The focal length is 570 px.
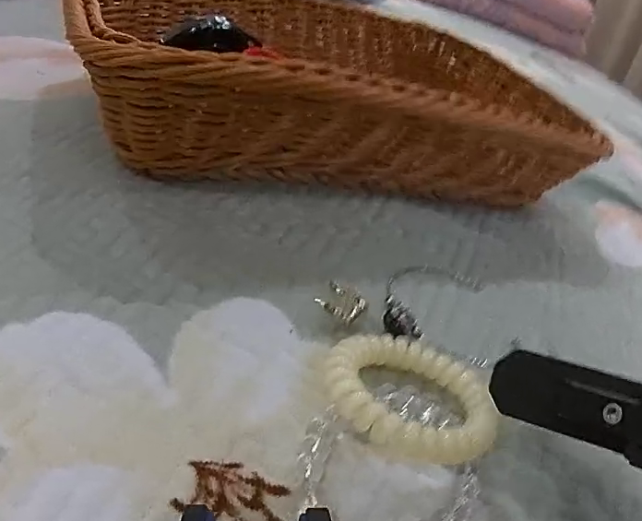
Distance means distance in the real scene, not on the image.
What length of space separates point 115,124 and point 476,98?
0.867 ft

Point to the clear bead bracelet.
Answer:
(412, 520)

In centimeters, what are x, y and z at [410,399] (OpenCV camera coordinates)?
(2.8, 4.2, 17.2)

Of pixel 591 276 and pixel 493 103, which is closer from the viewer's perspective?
pixel 591 276

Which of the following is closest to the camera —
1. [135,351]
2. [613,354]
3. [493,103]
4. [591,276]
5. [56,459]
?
[56,459]

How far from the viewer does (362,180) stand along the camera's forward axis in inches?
10.59

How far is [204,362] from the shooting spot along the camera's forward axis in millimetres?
161

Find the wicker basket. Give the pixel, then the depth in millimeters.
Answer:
[320, 114], 223 millimeters

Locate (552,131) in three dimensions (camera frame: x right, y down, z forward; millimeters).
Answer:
(116, -68, 265)

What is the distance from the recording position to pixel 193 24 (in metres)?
0.249

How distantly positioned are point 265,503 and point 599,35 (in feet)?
8.095

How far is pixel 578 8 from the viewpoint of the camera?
137.4 cm

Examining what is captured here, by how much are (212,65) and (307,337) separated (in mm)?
96

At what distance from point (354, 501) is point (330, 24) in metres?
0.329

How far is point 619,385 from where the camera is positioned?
0.128m

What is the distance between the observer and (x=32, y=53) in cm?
34.2

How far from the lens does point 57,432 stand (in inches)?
4.98

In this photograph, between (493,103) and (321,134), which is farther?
(493,103)

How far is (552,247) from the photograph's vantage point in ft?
0.991
